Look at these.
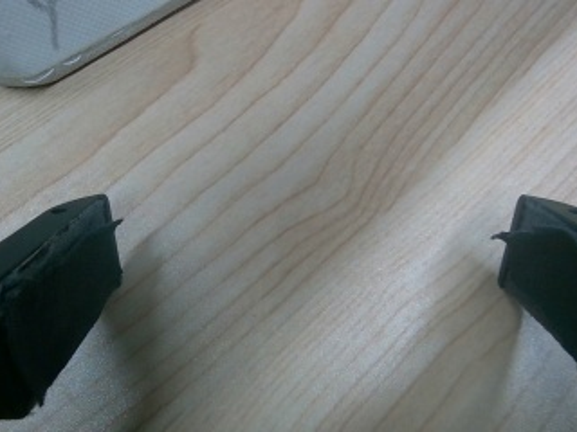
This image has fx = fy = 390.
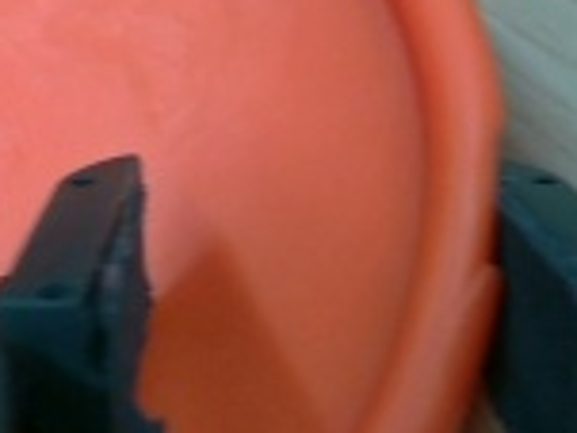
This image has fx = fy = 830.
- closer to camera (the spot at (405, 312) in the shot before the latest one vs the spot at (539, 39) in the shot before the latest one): The spot at (405, 312) in the shot before the latest one
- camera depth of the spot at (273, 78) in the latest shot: 10.2 cm
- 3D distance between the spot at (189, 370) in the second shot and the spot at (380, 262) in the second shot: 2.4 cm
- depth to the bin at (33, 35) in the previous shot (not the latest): 11.2 cm
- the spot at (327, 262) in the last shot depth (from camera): 9.4 cm
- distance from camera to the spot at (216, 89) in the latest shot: 10.4 cm
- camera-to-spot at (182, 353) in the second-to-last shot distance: 9.2 cm
